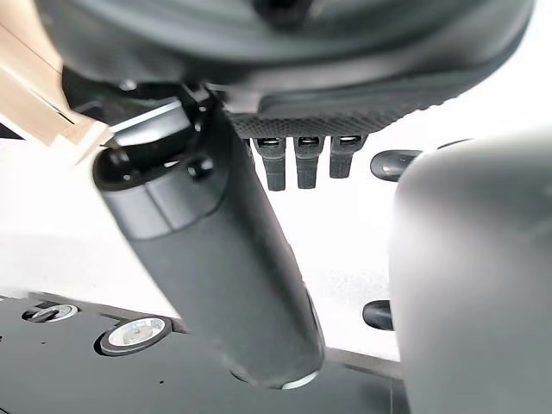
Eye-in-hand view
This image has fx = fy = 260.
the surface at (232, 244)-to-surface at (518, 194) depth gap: 6 centimetres
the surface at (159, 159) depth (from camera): 6 centimetres
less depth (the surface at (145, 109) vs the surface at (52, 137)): the surface at (145, 109)
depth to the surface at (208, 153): 6 centimetres
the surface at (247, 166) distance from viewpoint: 7 centimetres
